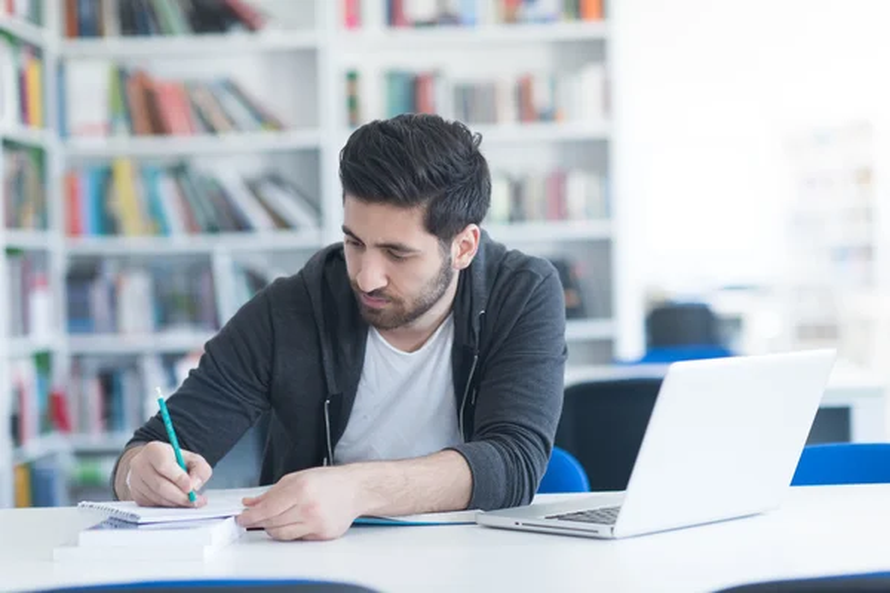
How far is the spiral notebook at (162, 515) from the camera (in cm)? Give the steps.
Endpoints: (79, 506), (244, 497)
Physical size ~ 20.2 cm
Size in the image = sqrt((244 - 79)**2 + (506 - 497)**2) = 165 px
Focal length ~ 1280 px
Distance from the camera = focal length * physical size / size in the image = 1280 * 20.2 / 165 = 156.7 cm
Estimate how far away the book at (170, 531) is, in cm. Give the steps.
Endpoints: (80, 533), (241, 531)
Physical size ~ 18.2 cm
Size in the image = sqrt((241 - 80)**2 + (533 - 531)**2) = 161 px
Distance from the camera = focal length * physical size / size in the image = 1280 * 18.2 / 161 = 144.7 cm
